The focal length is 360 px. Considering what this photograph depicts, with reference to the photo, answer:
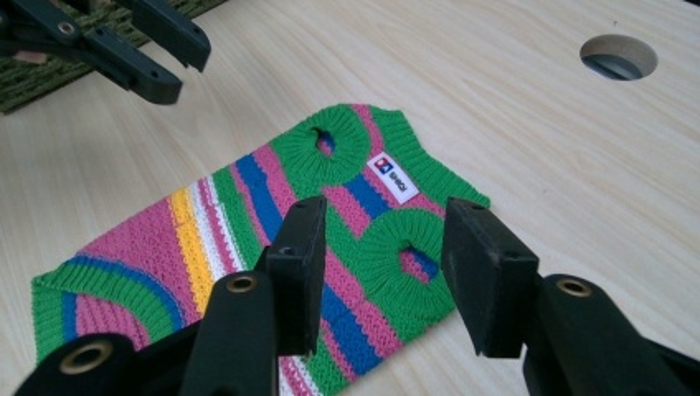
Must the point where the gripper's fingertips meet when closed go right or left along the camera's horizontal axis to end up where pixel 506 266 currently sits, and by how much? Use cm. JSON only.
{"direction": "right", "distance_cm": 2.2}

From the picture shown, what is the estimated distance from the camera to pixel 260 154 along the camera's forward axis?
0.253m

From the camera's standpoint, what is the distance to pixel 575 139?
0.231 meters

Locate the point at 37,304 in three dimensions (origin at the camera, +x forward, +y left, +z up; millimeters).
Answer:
(220, 193, -66)

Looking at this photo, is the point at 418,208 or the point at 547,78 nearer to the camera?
the point at 418,208

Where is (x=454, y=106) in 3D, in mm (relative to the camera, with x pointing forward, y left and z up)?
(258, -76, 66)

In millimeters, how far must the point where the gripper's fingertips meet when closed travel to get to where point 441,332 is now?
106

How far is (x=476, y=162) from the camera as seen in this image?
0.233 meters

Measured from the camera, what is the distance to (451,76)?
0.272 m

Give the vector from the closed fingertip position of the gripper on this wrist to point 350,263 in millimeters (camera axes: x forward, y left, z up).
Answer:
(89, 8, -30)

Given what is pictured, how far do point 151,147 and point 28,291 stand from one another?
0.406 ft

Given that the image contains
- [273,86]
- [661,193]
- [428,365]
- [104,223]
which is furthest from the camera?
[273,86]

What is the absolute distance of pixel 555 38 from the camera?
0.278 m

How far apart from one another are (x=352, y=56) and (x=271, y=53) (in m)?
0.074

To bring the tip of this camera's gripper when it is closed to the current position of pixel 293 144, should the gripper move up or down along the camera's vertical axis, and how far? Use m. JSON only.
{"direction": "up", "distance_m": 0.044}

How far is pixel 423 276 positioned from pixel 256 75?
21.7 centimetres

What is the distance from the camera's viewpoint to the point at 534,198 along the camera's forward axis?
0.708ft

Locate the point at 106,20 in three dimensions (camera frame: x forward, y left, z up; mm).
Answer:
(313, 214, 156)

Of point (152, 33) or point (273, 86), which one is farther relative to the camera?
point (273, 86)

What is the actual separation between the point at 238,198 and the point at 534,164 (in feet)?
0.629

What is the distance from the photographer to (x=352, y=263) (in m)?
0.202

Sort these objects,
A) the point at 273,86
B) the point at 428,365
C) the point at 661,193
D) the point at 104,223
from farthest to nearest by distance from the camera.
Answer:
the point at 273,86 → the point at 104,223 → the point at 661,193 → the point at 428,365

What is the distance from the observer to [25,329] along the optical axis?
221 mm

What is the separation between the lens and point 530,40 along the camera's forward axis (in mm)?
281

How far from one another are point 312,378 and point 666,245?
0.200 meters

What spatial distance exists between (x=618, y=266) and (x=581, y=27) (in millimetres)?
197

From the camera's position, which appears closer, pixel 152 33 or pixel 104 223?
pixel 152 33
